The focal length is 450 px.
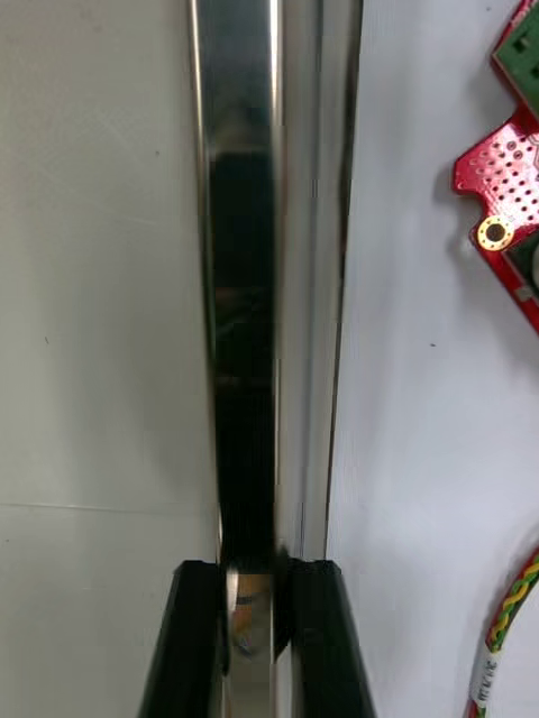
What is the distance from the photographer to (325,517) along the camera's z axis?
4.36 inches

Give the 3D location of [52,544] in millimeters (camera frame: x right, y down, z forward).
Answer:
(-60, 54, 126)

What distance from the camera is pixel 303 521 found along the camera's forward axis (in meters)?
0.112

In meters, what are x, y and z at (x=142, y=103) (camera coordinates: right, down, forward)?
(-0.022, -0.048, 0.082)

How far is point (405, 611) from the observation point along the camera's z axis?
120mm

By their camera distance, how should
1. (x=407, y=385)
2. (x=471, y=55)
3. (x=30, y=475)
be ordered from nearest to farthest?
(x=471, y=55)
(x=407, y=385)
(x=30, y=475)

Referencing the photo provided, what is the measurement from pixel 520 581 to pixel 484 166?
0.099m

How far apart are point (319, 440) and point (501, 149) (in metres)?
0.068

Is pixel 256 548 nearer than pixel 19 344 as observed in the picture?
Yes

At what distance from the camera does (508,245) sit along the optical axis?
7.7cm

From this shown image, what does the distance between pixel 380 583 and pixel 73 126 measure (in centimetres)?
12.9

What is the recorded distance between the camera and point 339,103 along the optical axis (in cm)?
8.0

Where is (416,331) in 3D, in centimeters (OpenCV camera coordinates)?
(3.2, -0.6, 9.2)

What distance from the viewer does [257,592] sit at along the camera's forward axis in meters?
0.085

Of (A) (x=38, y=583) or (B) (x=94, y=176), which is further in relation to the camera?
(A) (x=38, y=583)

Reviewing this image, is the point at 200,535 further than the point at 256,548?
Yes

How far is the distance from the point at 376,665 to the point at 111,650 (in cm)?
8.4

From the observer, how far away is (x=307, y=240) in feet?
0.301

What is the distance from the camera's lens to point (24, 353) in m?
0.104

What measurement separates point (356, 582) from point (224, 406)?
0.250 feet

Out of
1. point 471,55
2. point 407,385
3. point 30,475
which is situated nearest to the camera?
point 471,55

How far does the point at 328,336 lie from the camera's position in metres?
0.096

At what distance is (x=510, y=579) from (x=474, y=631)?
20 mm
